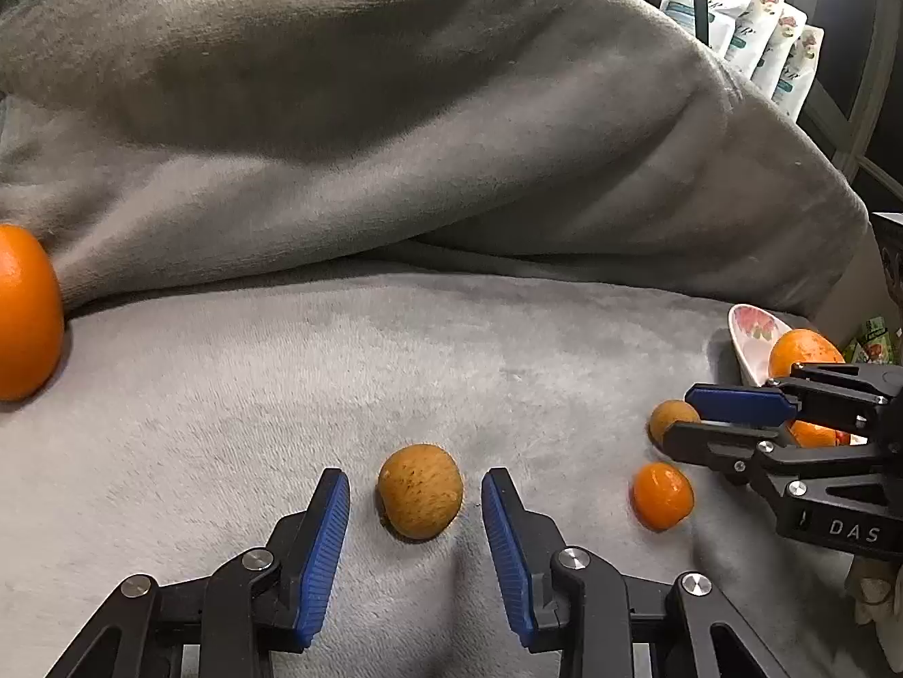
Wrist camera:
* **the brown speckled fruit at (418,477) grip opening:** 2.5 centimetres
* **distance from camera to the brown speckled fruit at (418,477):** 12.2 centimetres
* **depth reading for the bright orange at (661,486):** 14.1 centimetres
